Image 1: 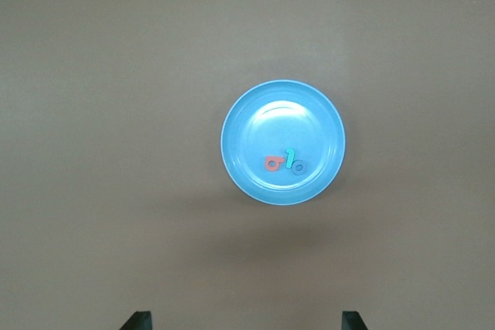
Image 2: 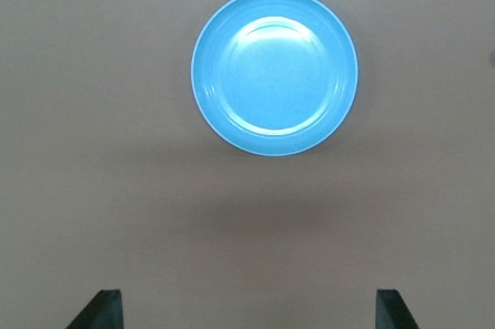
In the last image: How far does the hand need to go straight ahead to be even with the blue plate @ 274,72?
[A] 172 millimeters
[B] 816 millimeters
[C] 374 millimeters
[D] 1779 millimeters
[C] 374 millimeters
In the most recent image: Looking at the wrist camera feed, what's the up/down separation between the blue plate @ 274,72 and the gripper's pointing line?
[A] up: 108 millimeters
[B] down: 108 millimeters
[A] up: 108 millimeters
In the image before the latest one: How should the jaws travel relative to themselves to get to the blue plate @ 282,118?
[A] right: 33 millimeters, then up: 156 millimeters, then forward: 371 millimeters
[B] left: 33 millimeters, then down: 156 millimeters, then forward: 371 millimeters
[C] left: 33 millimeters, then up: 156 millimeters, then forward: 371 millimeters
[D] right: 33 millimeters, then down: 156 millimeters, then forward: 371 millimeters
[A] right: 33 millimeters, then up: 156 millimeters, then forward: 371 millimeters
